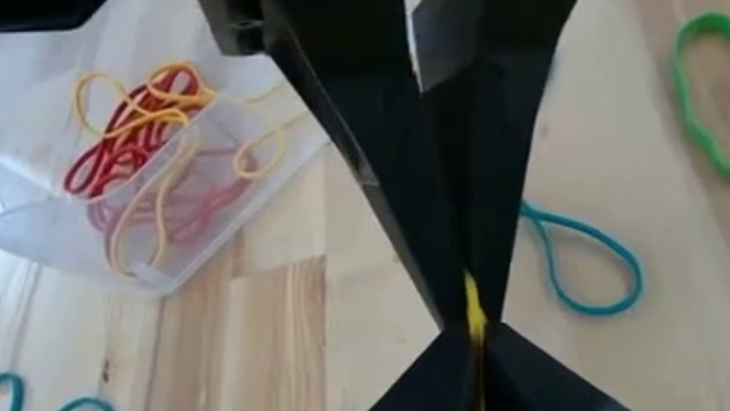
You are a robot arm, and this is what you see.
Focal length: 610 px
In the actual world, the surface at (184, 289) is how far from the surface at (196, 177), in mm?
around 59 millimetres
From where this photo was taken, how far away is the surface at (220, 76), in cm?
around 33.7 centimetres
